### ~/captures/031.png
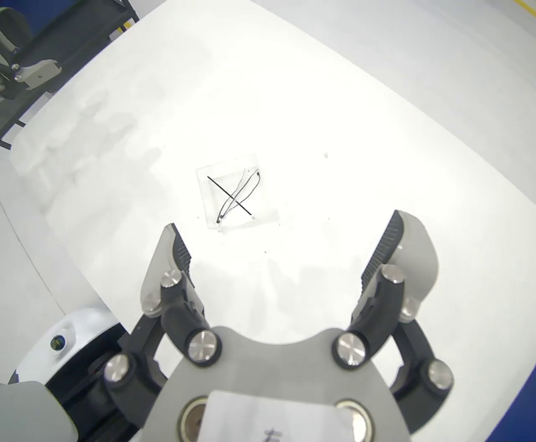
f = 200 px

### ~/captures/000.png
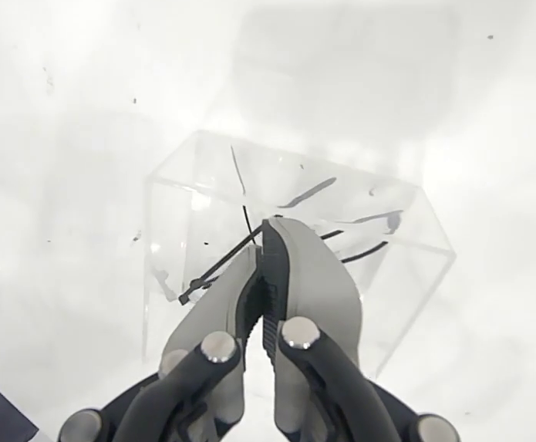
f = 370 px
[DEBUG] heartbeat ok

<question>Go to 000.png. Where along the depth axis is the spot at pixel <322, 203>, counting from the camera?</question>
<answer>~0.147 m.</answer>
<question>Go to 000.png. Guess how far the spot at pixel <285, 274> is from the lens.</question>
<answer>~0.099 m.</answer>
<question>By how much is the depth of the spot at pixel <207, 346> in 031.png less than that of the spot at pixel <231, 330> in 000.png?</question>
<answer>0.034 m.</answer>
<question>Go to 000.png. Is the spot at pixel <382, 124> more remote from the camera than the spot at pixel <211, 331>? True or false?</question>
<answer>True.</answer>
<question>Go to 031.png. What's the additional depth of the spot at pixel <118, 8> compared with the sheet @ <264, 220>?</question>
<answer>~0.490 m.</answer>
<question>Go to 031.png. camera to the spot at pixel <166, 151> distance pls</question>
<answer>~0.340 m.</answer>
